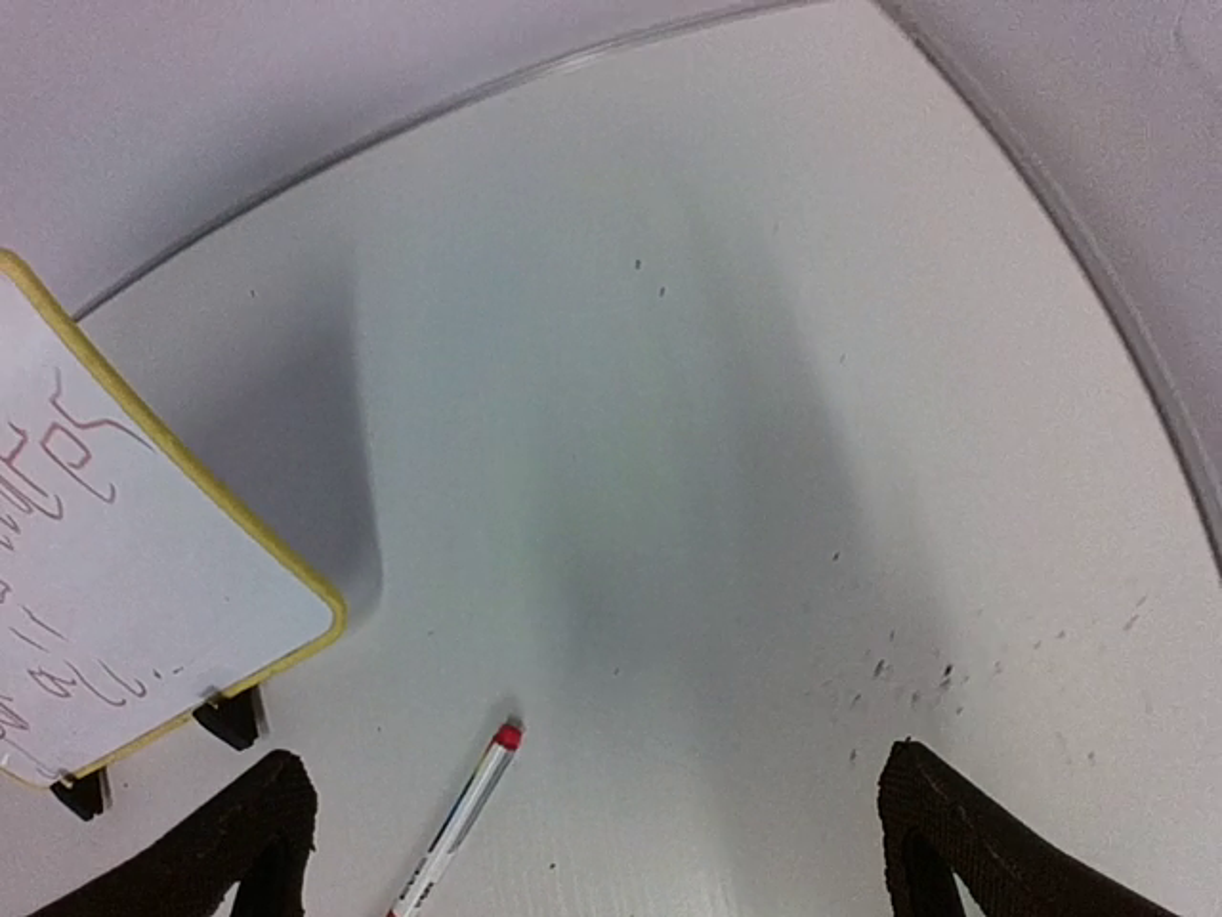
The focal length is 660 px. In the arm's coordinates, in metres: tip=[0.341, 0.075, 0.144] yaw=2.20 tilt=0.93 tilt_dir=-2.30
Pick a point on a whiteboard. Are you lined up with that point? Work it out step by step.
Whiteboard: pixel (149, 600)
Where the gripper would land if lowered vertically: (715, 760)
Gap right in the picture: about -0.210 m
Gap up in the picture: about 0.050 m
Picture right, in the arm's axes = (cos(yaw), sin(yaw)) = (cos(2.20), sin(2.20)) = (-0.589, 0.808)
Picture up, in the arm's axes = (-sin(yaw), cos(yaw)) = (-0.808, -0.589)
Move = gap right * picture right + gap up * picture up = -0.210 * (-0.589, 0.808) + 0.050 * (-0.808, -0.589) = (0.083, -0.199) m
Goal = tip + move = (0.341, 0.075) + (0.083, -0.199) = (0.424, -0.124) m
Distance to move = sqrt(0.083^2 + (-0.199)^2) = 0.216 m
Lined up (within 0.02 m)? 0.216 >= 0.02, so no
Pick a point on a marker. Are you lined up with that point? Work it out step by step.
Marker: pixel (499, 753)
Where the gripper would land if lowered vertically: (715, 760)
Gap right in the picture: about -0.086 m
Gap up in the picture: about 0.004 m
Picture right, in the arm's axes = (cos(yaw), sin(yaw)) = (cos(2.20), sin(2.20)) = (-0.589, 0.808)
Picture up, in the arm's axes = (-sin(yaw), cos(yaw)) = (-0.808, -0.589)
Move = gap right * picture right + gap up * picture up = -0.086 * (-0.589, 0.808) + 0.004 * (-0.808, -0.589) = (0.047, -0.072) m
Goal = tip + move = (0.341, 0.075) + (0.047, -0.072) = (0.388, 0.003) m
Distance to move = sqrt(0.047^2 + (-0.072)^2) = 0.086 m
Lined up (within 0.02 m)? 0.086 >= 0.02, so no
